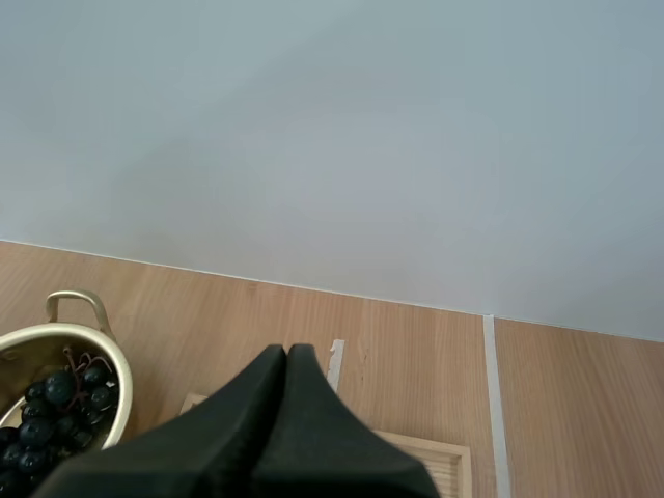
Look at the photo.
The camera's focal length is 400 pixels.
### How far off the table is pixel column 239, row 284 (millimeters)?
0 mm

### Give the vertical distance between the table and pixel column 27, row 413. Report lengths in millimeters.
60 mm

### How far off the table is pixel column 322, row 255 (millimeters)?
67 mm

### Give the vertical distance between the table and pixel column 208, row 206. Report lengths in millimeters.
120 mm

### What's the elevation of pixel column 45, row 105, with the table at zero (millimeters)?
216 mm

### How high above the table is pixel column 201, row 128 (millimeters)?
210 mm

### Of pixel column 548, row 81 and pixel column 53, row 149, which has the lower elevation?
pixel column 53, row 149

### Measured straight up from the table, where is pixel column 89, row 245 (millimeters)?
20 mm

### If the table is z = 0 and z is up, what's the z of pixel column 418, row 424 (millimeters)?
0 mm

